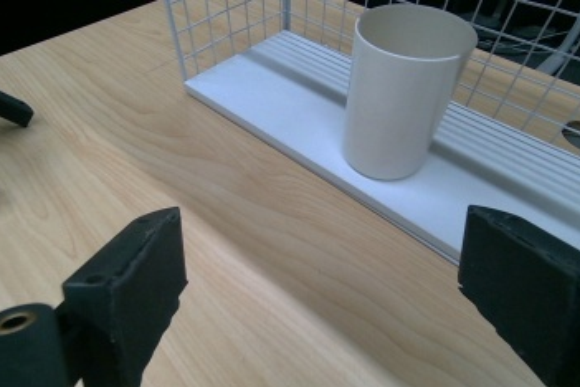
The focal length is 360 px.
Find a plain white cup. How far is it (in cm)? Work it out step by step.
Position in the image: (415, 42)
Opposite edges: (351, 69), (444, 110)
Apparent span = sqrt((444 - 351)^2 + (110 - 69)^2) = 102 px
Physical span ≈ 6.4 cm
Distance = focal length * physical span / apparent span = 360 * 6.4 / 102 = 22.6 cm
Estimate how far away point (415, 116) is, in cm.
22.4
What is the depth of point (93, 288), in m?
0.061
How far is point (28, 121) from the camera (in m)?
0.335
